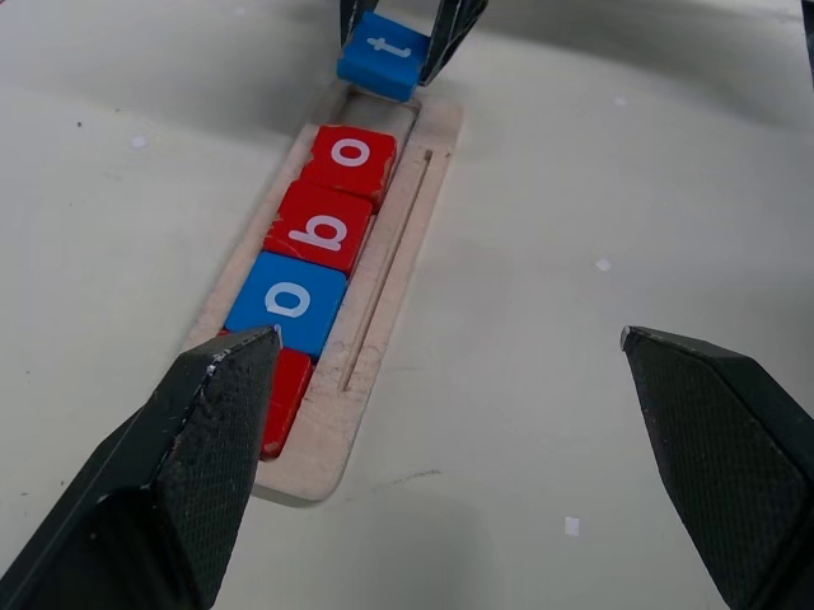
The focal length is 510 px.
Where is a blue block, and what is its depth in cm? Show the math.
Position in the image: (289, 292)
Edge pixels: (243, 288), (335, 317)
Size in pixels = √((335 - 243)² + (317 - 288)²) = 96 px
Real size ≈ 3.0 cm
Depth = focal length × real size / size in pixels = 510 × 3.0 / 96 = 15.9 cm
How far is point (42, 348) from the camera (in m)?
0.150
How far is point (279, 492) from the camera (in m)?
0.135
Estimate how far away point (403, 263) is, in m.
0.168
